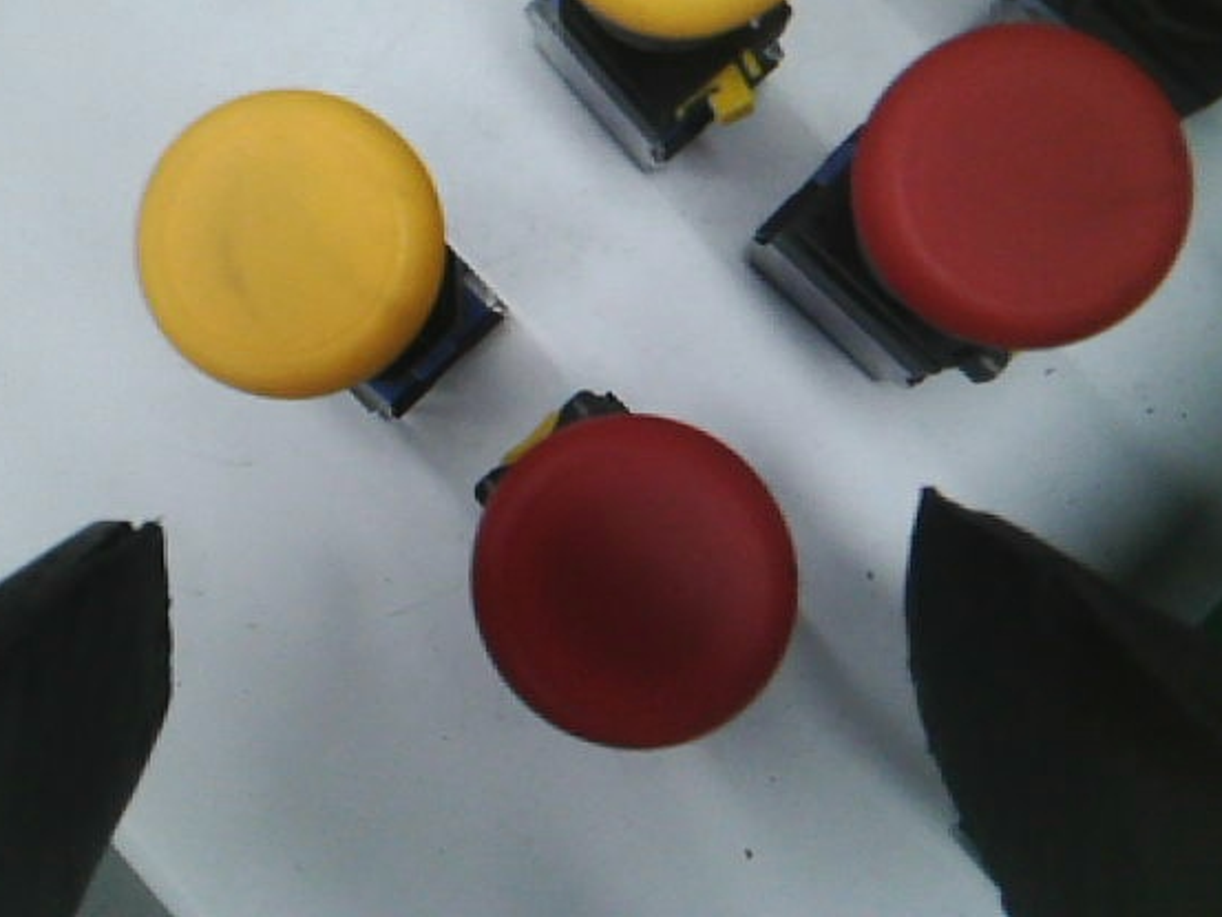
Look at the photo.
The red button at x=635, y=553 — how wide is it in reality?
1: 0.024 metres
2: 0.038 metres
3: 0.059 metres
2
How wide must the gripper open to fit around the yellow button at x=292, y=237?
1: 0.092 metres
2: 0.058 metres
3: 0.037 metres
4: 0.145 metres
3
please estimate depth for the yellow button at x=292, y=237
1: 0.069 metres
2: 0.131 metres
2
